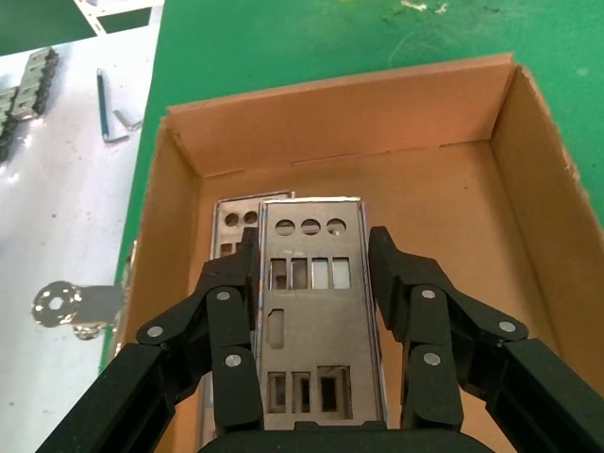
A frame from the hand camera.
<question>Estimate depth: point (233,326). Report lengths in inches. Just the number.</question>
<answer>4.3</answer>
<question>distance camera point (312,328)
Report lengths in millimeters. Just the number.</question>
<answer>151</answer>
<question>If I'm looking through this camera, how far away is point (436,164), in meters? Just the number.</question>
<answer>0.254</answer>
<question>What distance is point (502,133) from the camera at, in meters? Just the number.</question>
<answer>0.236</answer>
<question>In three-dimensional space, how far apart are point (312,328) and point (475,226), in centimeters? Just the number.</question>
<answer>12.7</answer>
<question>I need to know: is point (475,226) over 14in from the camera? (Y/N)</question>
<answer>N.</answer>
